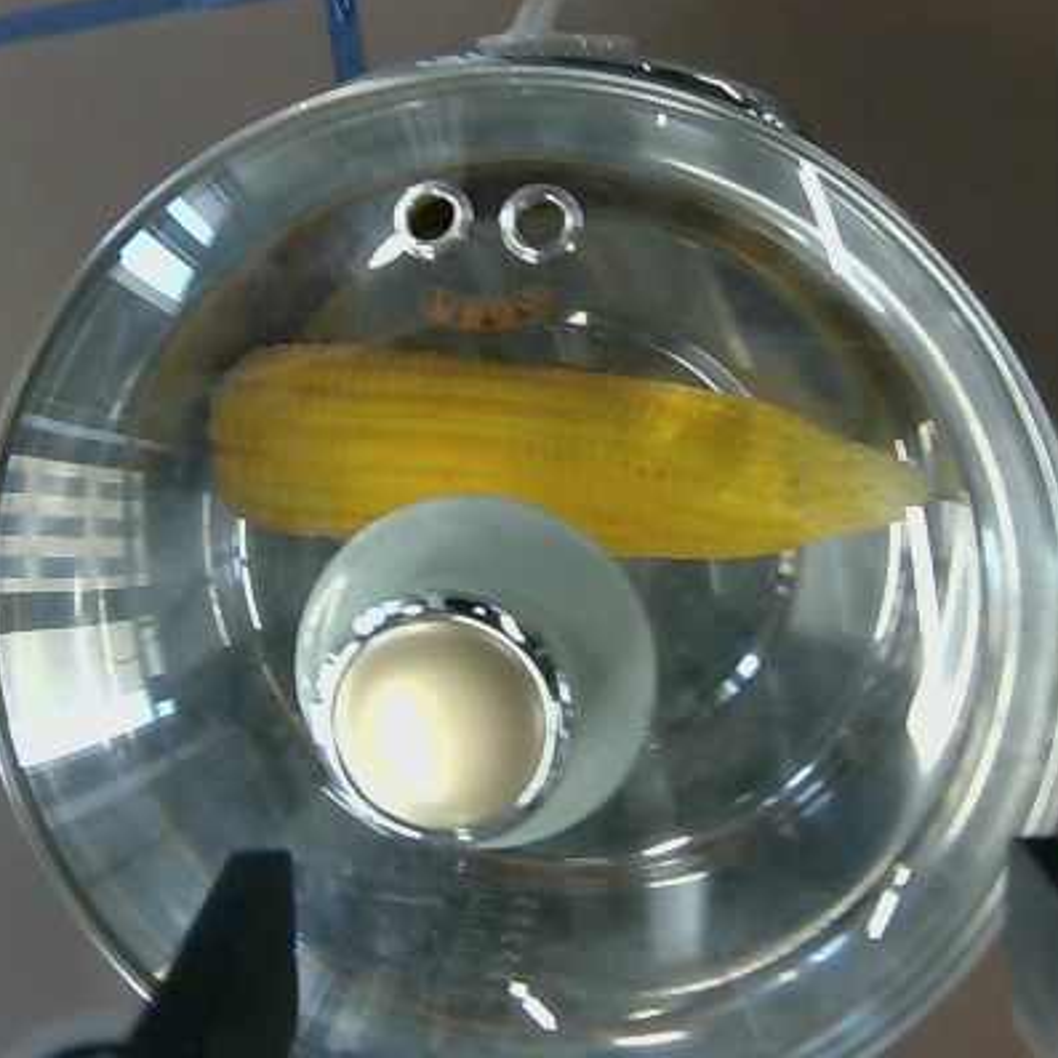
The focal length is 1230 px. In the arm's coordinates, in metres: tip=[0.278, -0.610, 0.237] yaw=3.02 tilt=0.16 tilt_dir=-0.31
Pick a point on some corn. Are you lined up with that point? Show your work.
Corn: at (334, 438)
Going straight down, the gripper lands at: (703, 575)
Gap right in the picture ≈ -0.090 m
Gap up in the picture ≈ 0.045 m
Picture right, in the arm's axes = (cos(yaw), sin(yaw)) = (cos(3.02), sin(3.02)) = (-0.993, 0.121)
Picture up, in the arm's axes = (-sin(yaw), cos(yaw)) = (-0.121, -0.993)
Move = gap right × picture right + gap up × picture up = -0.090 × (-0.993, 0.121) + 0.045 × (-0.121, -0.993) = (0.084, -0.056) m
New position = tip + move = (0.278, -0.610) + (0.084, -0.056) = (0.362, -0.666) m
Length of the move = √(0.084² + (-0.056)²) = 0.101 m
Lined up (within 0.02 m)? 0.101 ≥ 0.02, so no
